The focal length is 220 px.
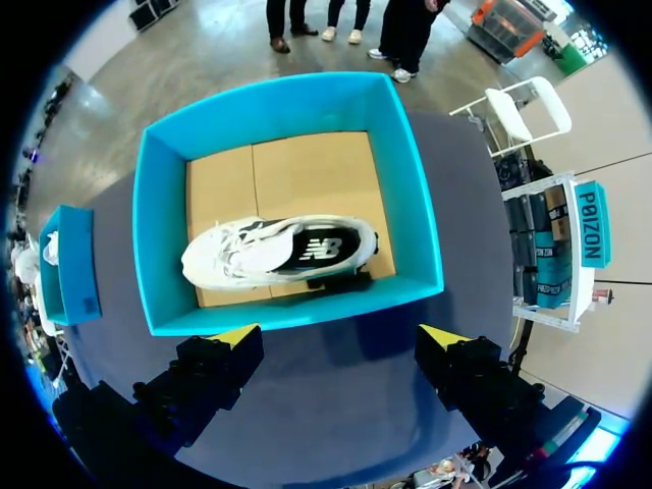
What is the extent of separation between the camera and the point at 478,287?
381mm

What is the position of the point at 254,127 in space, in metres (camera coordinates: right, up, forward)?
(-0.140, 0.199, 0.286)

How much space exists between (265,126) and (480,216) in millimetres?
451

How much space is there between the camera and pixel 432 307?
1.204 ft

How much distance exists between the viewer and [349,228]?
0.889ft

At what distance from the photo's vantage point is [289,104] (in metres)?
0.25

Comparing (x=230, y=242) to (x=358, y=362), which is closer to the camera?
(x=230, y=242)

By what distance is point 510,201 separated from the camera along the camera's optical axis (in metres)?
1.03

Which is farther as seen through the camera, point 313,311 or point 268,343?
point 268,343

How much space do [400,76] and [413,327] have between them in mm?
1660

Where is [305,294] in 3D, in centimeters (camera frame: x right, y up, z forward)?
(-5.4, -6.8, 32.2)

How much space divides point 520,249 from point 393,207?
1241mm

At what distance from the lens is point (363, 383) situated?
35.0cm

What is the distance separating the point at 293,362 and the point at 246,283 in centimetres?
18.2

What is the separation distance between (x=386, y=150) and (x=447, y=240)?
0.21 metres

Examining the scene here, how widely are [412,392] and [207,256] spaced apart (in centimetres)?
45.4

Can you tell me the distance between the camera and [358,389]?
348 mm

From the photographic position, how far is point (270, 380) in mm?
331

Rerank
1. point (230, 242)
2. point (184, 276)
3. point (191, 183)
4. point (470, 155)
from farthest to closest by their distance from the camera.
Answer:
point (470, 155) → point (191, 183) → point (184, 276) → point (230, 242)

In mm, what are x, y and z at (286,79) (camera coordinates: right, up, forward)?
(-69, 220, 205)

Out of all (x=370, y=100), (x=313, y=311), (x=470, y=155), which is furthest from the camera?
(x=470, y=155)

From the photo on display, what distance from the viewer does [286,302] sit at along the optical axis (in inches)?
11.44

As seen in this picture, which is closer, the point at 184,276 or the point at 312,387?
the point at 184,276
